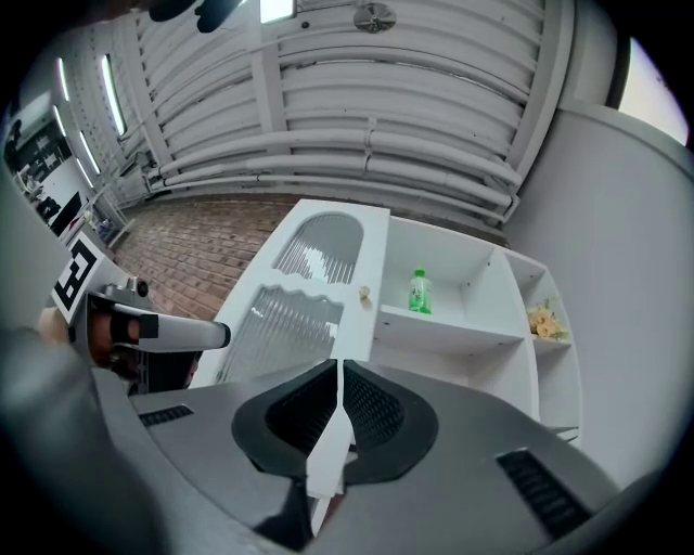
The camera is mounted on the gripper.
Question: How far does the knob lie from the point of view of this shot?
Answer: Depth: 284 millimeters.

